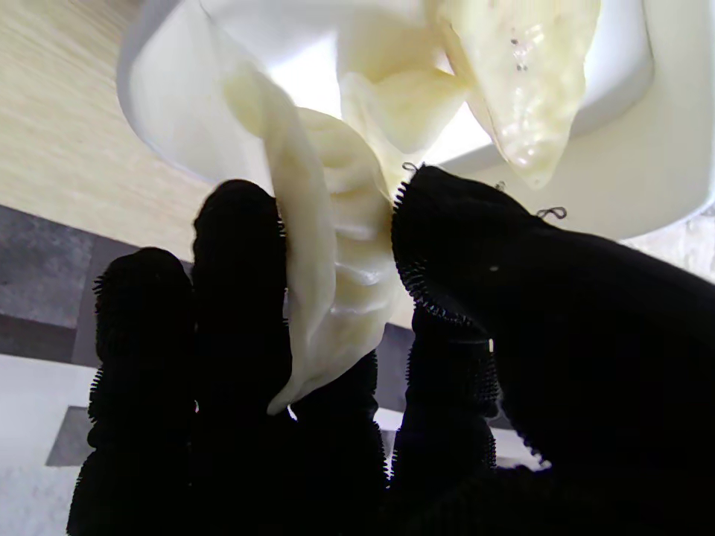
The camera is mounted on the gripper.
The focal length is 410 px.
Tell me if pixel (49,62) is beyond 100mm from the camera. (yes/no)
Yes

depth of pixel (67,274)
Answer in millimeters. Answer in a sentence.
Pixel (67,274) has a depth from the camera of 271mm.

Of the two, pixel (427,50) and pixel (17,304), which one is farther back? Answer in a sentence.
Of the two, pixel (427,50) and pixel (17,304), the farther is pixel (17,304).

Judging by depth only, is pixel (4,167) nearer to the viewer than pixel (148,208)? (yes/no)
Yes

what's the real distance pixel (2,452) to pixel (427,50)
Answer in millimeters. Answer in a sentence.
The Euclidean distance from pixel (2,452) to pixel (427,50) measures 299mm.

What's the range from the camera to pixel (2,452)? Answer in millimeters. Answer in a sentence.
The camera sees pixel (2,452) at a depth of 219mm.

